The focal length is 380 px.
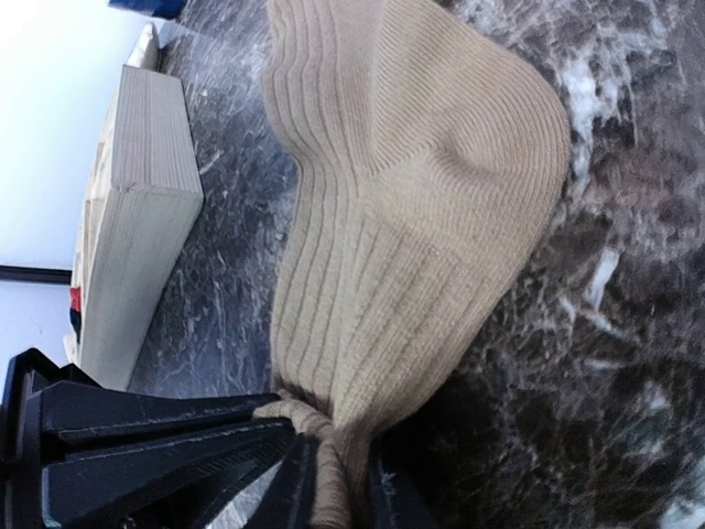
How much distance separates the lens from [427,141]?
8.8 cm

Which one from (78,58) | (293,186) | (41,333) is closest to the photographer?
(293,186)

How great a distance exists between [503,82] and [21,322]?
40.20 inches

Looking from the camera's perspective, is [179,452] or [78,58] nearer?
[179,452]

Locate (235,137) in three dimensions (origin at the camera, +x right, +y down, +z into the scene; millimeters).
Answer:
(-54, -63, 176)

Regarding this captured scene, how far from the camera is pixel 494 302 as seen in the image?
0.076 metres

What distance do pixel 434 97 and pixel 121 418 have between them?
0.125m

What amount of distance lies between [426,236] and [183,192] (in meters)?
0.152

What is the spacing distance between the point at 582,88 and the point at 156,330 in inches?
11.00

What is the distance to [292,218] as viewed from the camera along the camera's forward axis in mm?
127

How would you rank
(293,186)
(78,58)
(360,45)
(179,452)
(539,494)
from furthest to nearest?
(78,58)
(293,186)
(360,45)
(179,452)
(539,494)

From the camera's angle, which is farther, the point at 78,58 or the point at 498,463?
the point at 78,58

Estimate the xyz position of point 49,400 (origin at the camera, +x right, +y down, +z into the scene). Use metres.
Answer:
(-0.093, 0.043, 0.089)

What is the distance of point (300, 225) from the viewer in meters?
0.124

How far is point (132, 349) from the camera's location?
0.281 metres

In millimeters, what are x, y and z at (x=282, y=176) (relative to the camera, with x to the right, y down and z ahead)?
(-23, -33, 140)

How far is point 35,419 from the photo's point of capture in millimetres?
84

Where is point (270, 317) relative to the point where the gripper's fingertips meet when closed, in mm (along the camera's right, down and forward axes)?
(-27, -32, 45)

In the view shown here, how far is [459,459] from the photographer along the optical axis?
78 mm

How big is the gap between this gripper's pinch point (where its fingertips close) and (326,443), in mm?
14

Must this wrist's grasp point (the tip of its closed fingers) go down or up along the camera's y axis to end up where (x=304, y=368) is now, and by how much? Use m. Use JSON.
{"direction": "up", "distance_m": 0.020}

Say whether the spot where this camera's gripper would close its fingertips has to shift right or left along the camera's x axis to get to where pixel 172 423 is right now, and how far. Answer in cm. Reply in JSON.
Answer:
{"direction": "left", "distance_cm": 5.0}

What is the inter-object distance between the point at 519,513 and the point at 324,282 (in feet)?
0.272

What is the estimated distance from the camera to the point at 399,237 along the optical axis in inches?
3.54

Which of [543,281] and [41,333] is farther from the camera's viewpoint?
[41,333]

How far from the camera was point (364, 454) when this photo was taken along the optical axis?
0.080m
